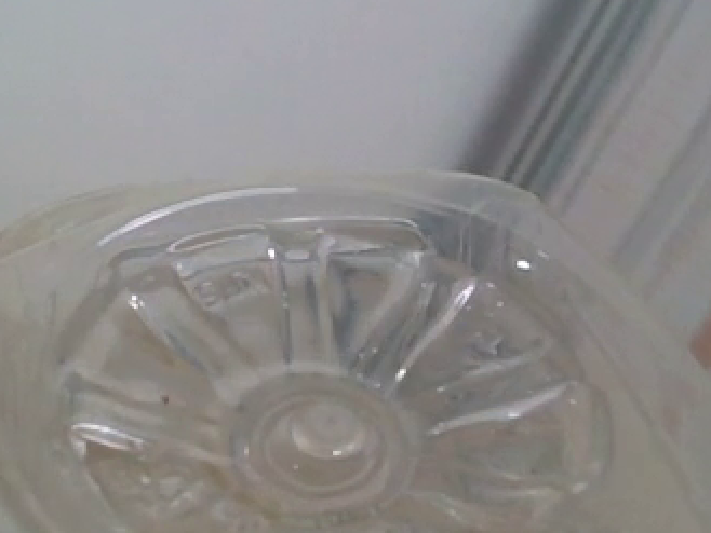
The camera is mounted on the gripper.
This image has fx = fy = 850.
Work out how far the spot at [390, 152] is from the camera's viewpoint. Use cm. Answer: About 85.4 cm.
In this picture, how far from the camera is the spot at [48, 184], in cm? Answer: About 60.3 cm.
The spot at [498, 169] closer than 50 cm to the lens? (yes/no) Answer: No.
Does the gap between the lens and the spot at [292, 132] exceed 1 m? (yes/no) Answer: No.
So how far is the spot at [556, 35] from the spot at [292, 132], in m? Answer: About 0.319 m.
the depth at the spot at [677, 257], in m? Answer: About 0.813 m.
